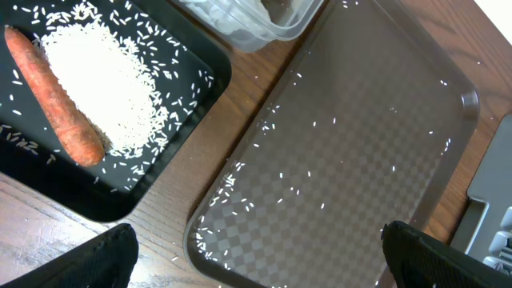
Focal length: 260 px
remaining end effector advance to the black tray at x=105, y=208 (centimeters)?
about 11.9 cm
gripper has to go left to reach the black tray at x=105, y=208? (yes/no)
yes
Tell me the horizontal and vertical moves to align the end effector with the carrot at x=55, y=96. Use centimeters.
17.0 cm left, 1.3 cm up
In the approach direction, what's the distance between the fingertips and the carrot at x=55, y=96 (centimeters)?
about 14.1 cm
